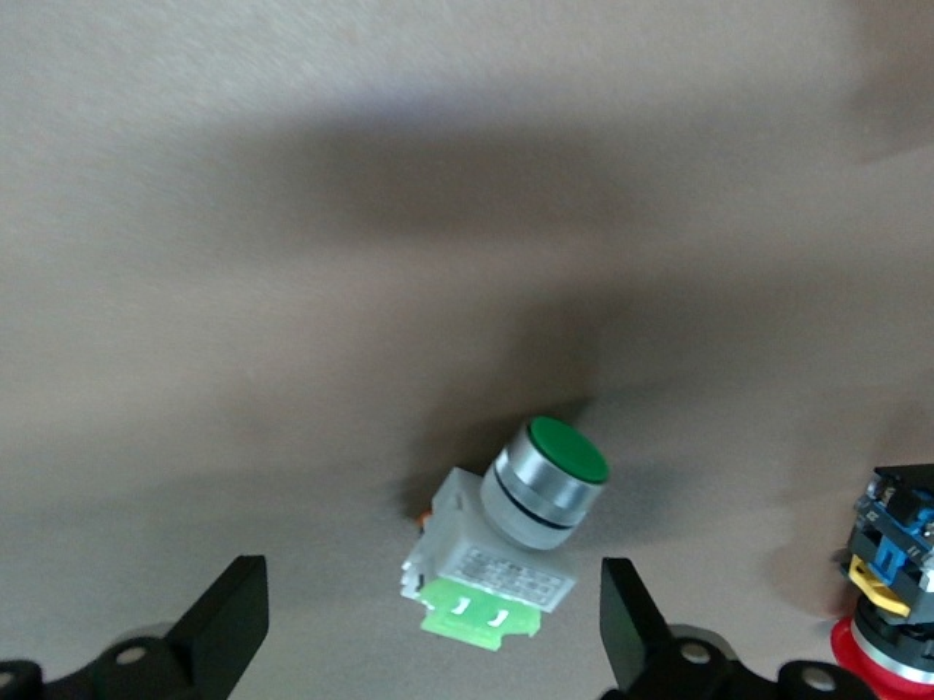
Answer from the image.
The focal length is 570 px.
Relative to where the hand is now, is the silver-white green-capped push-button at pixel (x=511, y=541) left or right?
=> Confirmed: right.
